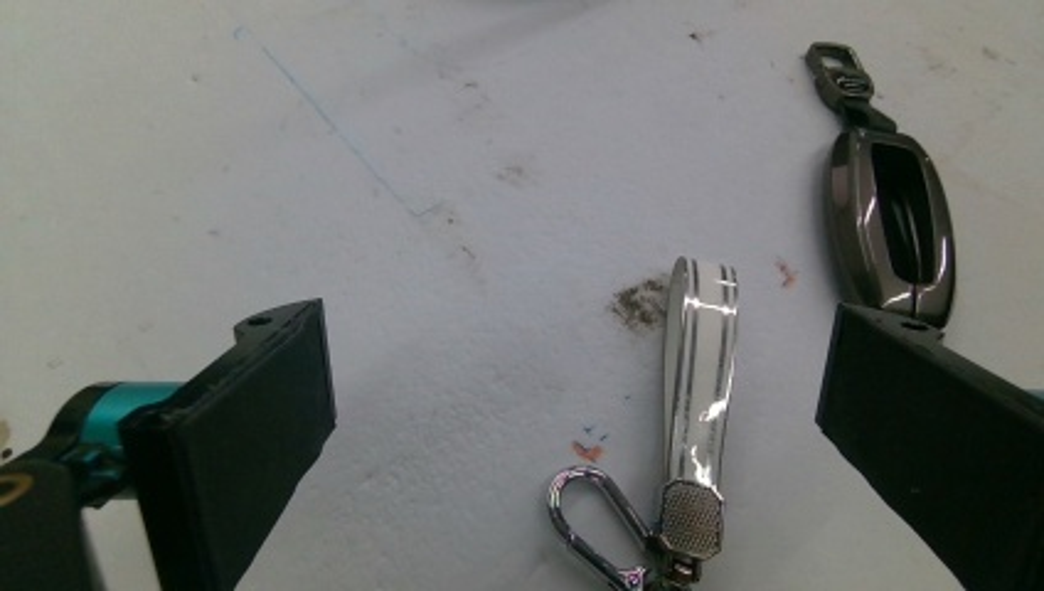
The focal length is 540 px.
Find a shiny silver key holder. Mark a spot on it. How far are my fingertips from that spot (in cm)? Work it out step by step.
Where the fingertips would meet: pixel (567, 330), depth ≈ 11.4 cm
Shiny silver key holder: pixel (890, 227), depth ≈ 18.9 cm
Ahead = object depth − fingertip depth = 18.9 − 11.4 = 7.5 cm
Right of the fingertips ≈ 12.1 cm
Down from the fingertips ≈ -3.2 cm
Straight-line distance = √(ahead² + right² + down²) = √(7.5² + 12.1² + (-3.2)²) = 14.6 cm
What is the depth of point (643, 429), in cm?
16.1
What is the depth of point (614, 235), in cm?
19.8
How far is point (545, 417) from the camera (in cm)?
16.2
